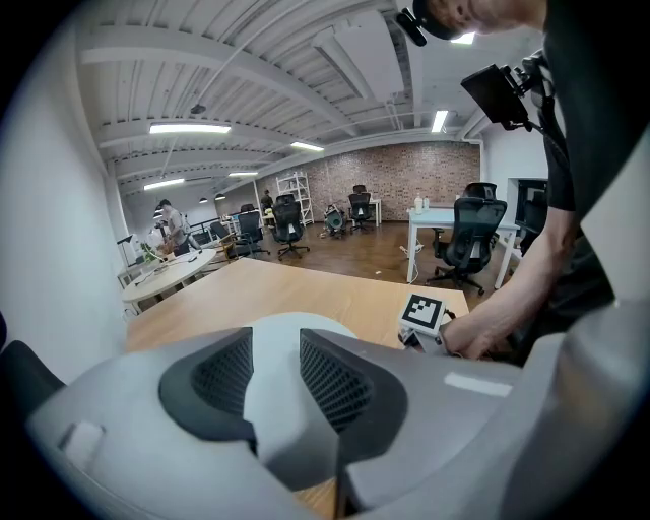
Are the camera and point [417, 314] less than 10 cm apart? no
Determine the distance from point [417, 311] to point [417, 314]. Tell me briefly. roughly 0.6 cm
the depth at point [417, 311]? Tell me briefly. Close to 22.8 cm.
